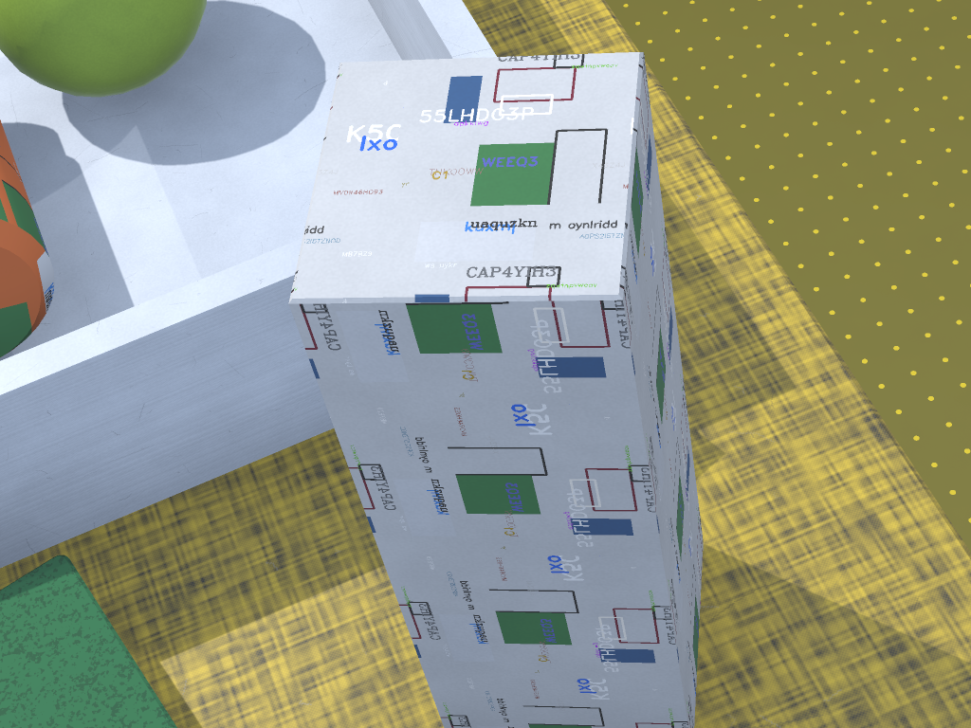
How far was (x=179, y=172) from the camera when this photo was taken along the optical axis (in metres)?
0.714

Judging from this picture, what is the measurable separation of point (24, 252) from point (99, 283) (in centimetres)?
5.3

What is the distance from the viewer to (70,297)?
26.95 inches

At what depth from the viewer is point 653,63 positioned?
1588 mm

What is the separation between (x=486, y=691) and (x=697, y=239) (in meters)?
0.198

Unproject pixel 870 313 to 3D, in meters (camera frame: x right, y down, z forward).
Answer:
(0.274, -0.036, 1.403)

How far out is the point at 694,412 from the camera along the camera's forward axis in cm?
61.8

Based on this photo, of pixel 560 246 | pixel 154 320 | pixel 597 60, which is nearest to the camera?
pixel 560 246

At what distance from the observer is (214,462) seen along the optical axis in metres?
0.626

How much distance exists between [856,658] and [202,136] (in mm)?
314

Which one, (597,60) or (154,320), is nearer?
(597,60)

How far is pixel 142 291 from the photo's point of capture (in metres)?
0.681

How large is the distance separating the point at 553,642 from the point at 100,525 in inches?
7.38

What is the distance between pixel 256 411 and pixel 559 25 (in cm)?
21.0

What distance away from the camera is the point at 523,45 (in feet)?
2.397

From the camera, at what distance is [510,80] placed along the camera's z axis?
430 mm

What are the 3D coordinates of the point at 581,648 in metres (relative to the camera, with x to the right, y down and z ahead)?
(0.025, 0.073, 0.505)

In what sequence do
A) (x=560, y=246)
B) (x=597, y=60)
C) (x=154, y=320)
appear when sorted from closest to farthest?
(x=560, y=246) → (x=597, y=60) → (x=154, y=320)

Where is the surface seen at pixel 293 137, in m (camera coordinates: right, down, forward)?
(-0.070, -0.082, 0.715)

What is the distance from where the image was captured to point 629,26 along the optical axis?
5.312 ft

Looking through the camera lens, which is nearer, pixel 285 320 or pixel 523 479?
pixel 523 479

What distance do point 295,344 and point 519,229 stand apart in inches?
8.22
